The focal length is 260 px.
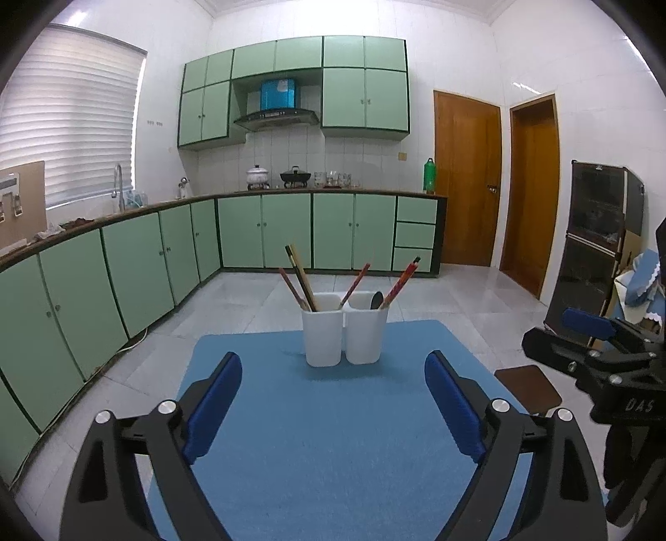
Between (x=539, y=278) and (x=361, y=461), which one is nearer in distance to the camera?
(x=361, y=461)

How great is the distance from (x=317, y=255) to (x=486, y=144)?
2.308 m

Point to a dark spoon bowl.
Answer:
(376, 300)

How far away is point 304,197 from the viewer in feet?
6.933

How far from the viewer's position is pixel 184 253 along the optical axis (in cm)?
172.0

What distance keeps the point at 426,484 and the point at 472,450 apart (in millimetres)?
264

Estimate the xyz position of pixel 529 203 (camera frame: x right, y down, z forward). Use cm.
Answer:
(215.1, -87.0, 207.0)

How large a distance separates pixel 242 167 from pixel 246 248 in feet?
3.263

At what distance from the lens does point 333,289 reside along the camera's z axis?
2.071 metres

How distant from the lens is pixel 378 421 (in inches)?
13.44

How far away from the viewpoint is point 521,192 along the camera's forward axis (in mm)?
2182

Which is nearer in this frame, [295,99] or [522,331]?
[522,331]

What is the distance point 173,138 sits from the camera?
194.4 cm

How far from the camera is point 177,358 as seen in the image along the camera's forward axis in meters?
1.157

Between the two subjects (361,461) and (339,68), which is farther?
(339,68)

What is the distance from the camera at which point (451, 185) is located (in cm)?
243.4

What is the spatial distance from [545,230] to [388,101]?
193.7cm

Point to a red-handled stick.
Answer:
(291, 287)

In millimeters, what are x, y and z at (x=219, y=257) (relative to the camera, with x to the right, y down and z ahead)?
(-1128, -251, 2368)

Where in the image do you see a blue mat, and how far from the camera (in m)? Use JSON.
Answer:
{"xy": [324, 416], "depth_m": 0.352}
